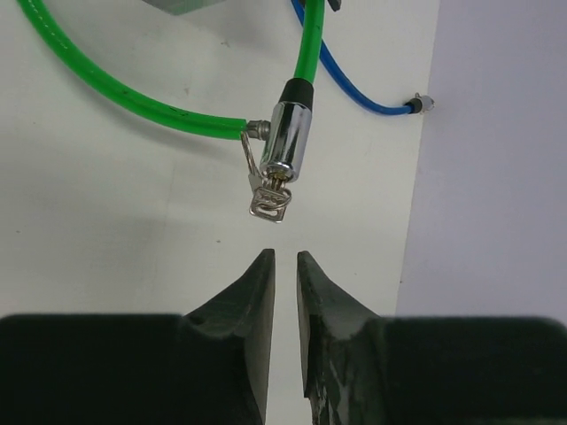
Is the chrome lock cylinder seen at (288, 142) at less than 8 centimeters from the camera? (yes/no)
no
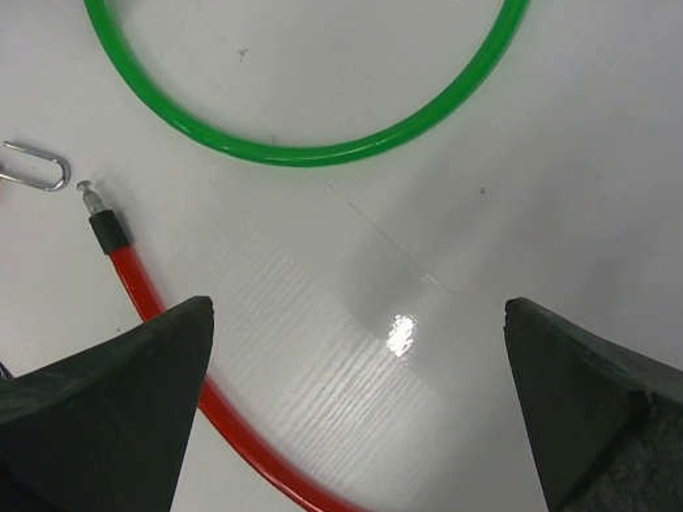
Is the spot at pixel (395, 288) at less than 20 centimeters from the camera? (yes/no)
no
